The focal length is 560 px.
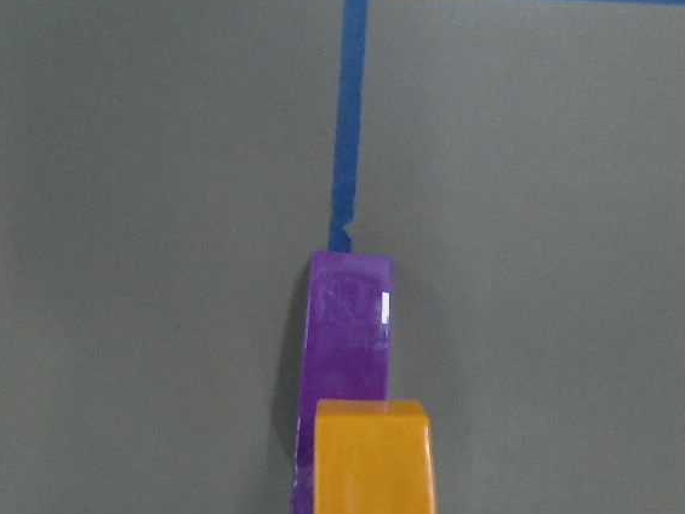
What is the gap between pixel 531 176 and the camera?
0.232m

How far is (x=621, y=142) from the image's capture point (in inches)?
9.13

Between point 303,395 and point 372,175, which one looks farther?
point 372,175

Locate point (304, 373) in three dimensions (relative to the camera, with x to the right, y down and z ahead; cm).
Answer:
(-1.4, 4.3, 20.4)

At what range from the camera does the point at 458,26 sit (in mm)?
231

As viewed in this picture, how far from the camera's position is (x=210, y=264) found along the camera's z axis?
0.758 feet

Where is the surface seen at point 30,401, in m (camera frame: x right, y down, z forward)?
(-0.130, 0.061, 0.231)

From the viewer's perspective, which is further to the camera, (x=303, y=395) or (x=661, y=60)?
(x=661, y=60)

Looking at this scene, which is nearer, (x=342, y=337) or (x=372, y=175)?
(x=342, y=337)

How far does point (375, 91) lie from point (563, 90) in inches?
3.02

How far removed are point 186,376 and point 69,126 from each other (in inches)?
4.51

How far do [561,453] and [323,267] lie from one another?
0.127 metres

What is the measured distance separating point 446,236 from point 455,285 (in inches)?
0.80

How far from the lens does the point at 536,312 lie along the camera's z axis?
0.763 feet

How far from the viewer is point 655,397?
233 millimetres

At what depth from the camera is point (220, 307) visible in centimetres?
23.1

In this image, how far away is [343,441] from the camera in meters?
0.151

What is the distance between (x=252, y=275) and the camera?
9.10 inches

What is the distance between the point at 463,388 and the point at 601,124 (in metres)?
0.122

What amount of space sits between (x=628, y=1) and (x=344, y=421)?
20.4 centimetres

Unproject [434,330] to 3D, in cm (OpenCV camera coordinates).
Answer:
(3.8, 3.0, 23.2)
